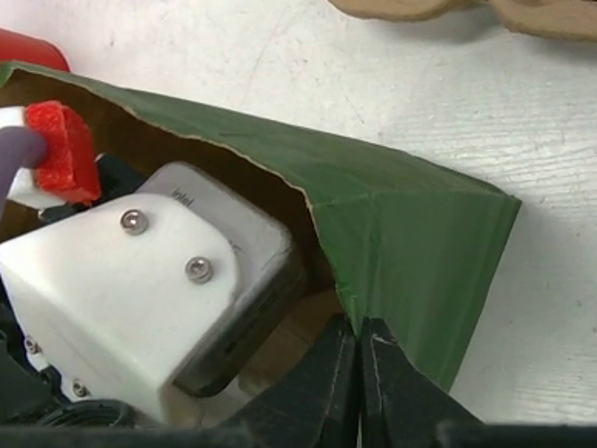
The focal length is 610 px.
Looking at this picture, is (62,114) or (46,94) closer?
(62,114)

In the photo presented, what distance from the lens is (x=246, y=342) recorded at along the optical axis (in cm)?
14.5

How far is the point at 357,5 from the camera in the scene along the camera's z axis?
1.164 ft

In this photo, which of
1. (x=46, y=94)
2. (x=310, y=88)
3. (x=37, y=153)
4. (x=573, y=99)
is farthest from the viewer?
(x=310, y=88)

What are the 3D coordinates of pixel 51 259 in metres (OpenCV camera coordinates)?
(-0.051, 0.008, 0.133)

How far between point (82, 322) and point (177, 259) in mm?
23

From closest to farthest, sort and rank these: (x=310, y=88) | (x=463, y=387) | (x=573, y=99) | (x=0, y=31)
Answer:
(x=573, y=99), (x=463, y=387), (x=310, y=88), (x=0, y=31)

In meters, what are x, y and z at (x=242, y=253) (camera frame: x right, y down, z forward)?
(-0.012, 0.007, 0.140)

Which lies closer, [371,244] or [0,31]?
[371,244]

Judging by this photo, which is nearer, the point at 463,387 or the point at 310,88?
the point at 463,387

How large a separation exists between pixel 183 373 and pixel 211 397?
18 millimetres

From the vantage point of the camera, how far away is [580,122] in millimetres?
339

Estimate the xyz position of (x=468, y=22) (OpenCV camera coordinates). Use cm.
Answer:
(10.7, -12.6, 37.5)

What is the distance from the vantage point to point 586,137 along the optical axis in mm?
336

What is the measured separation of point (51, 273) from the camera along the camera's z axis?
0.432 feet

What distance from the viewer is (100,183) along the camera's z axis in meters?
0.149

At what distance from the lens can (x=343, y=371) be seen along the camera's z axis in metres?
0.103

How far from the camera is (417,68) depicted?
392mm

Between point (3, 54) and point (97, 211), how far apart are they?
0.443m

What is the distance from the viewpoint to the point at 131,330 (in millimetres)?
126

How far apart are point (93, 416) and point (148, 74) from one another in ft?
1.346

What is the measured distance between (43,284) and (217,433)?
0.357 ft

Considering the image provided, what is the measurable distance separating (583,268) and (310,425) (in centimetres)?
30.5
